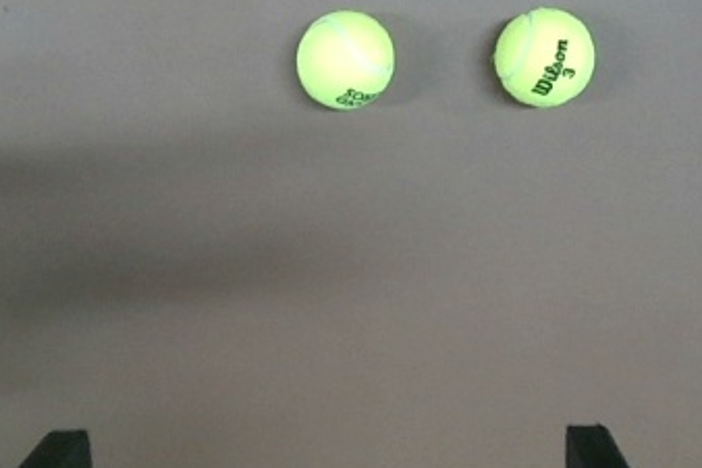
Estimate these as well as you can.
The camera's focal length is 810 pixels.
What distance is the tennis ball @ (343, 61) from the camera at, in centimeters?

About 53.3 centimeters from the camera.

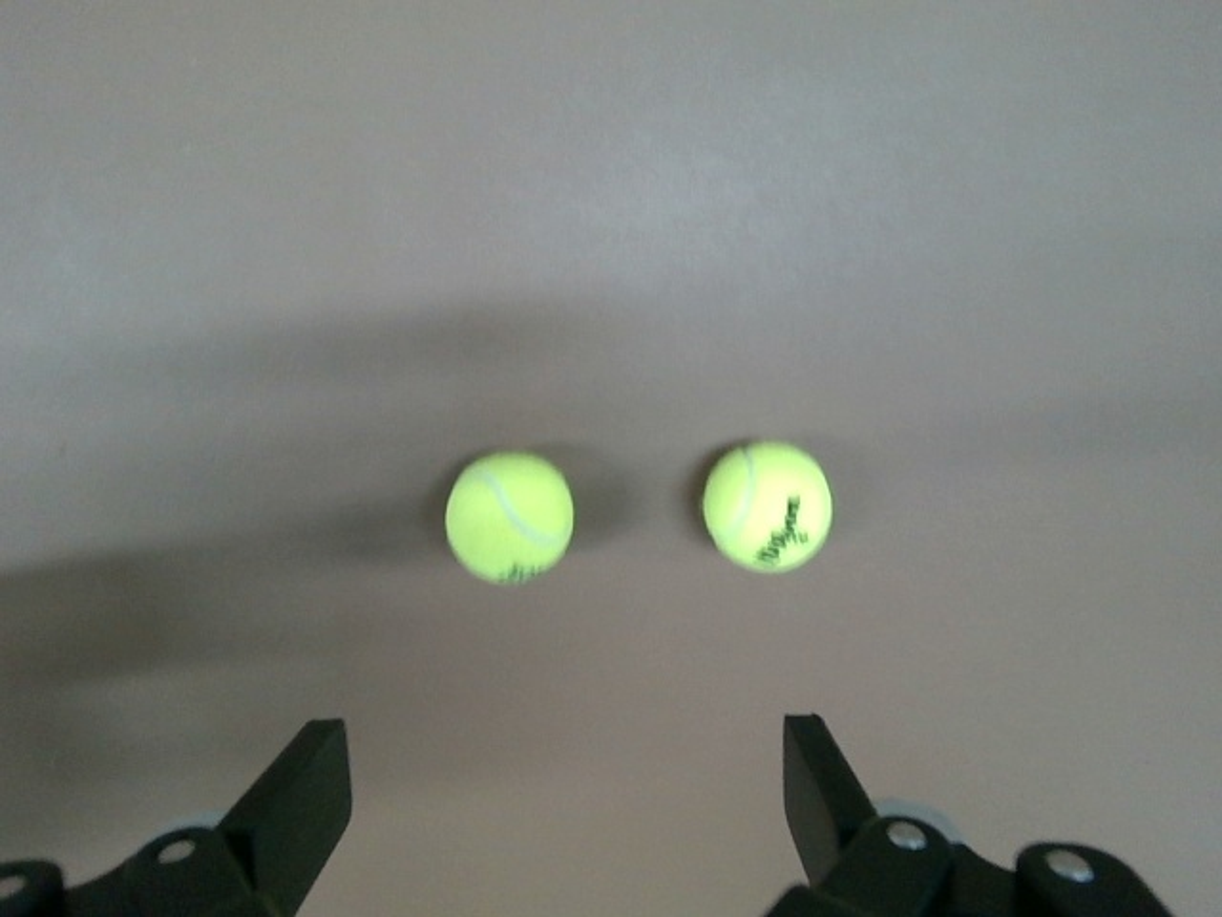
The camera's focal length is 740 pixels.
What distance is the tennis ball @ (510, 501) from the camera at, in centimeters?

About 36.5 centimeters from the camera.

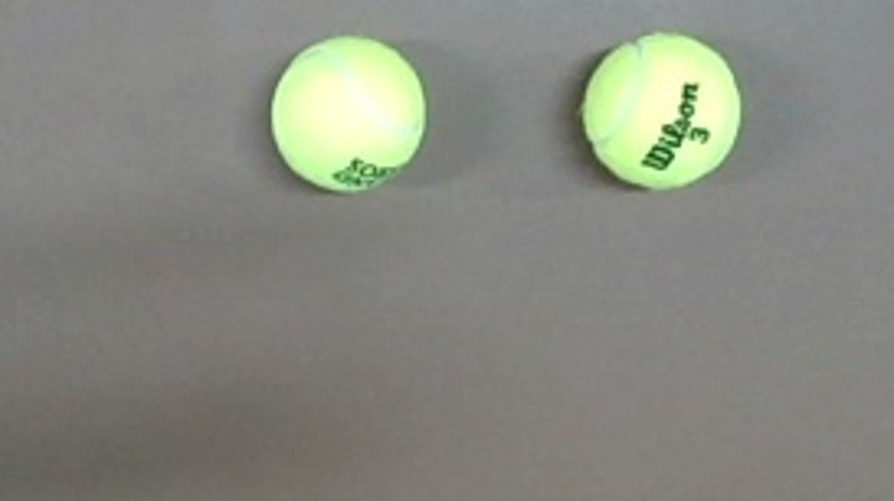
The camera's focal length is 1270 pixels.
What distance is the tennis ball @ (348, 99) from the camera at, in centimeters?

About 53.4 centimeters from the camera.

